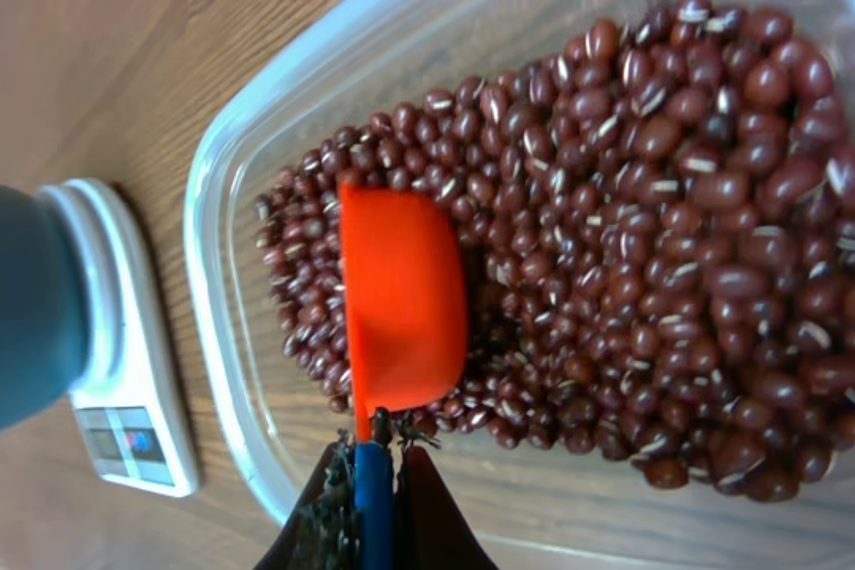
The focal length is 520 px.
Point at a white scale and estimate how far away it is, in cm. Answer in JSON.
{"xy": [124, 395], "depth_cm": 33.8}
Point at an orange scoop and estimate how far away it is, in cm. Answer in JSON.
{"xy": [406, 303], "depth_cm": 12.2}
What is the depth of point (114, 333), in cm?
31.6
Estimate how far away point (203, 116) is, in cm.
27.3
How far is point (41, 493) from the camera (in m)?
0.611
